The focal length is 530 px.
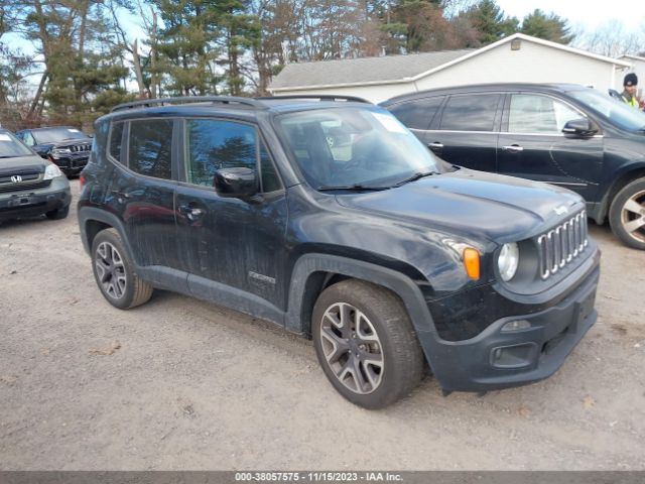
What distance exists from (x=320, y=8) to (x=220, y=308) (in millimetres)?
43354

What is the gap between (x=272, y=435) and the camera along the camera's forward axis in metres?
3.08

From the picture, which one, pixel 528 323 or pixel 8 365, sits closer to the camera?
pixel 528 323

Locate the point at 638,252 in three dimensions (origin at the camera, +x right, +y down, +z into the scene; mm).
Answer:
(3450, 116, 5824)

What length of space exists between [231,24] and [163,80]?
245 inches

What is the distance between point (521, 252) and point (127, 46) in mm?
39497

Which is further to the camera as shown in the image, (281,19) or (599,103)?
(281,19)

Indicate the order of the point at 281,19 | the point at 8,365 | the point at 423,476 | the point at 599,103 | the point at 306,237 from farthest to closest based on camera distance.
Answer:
1. the point at 281,19
2. the point at 599,103
3. the point at 8,365
4. the point at 306,237
5. the point at 423,476

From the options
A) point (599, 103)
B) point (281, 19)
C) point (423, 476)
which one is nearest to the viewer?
point (423, 476)

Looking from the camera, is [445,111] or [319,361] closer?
[319,361]

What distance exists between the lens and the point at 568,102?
6.22 m

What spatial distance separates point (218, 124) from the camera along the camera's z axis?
3.90 m

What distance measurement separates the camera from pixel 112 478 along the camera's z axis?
9.20 ft

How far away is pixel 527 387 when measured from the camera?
3379 millimetres

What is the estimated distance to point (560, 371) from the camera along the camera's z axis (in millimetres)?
3531

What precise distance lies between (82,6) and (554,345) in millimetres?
37128

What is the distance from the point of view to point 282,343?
4176mm

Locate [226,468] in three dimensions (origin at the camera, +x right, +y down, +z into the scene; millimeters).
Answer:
(-510, 1200, 2828)

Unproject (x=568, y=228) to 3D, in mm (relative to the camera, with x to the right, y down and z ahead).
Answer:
(1522, -84, 3295)

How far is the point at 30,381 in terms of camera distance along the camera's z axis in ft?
12.6

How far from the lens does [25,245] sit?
784 centimetres

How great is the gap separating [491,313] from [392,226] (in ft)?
2.25

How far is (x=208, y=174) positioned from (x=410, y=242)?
178 cm
